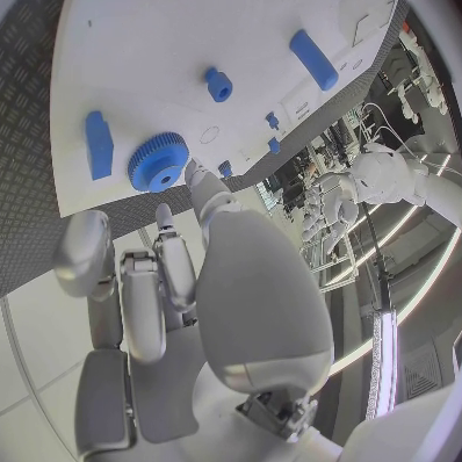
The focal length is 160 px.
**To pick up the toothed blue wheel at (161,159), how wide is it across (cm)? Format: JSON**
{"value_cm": 5.4}

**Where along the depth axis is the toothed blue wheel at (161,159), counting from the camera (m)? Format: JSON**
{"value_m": 0.125}

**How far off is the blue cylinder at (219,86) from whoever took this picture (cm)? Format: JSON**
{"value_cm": 7.3}

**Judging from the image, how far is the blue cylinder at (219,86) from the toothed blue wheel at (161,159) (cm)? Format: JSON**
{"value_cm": 7.1}

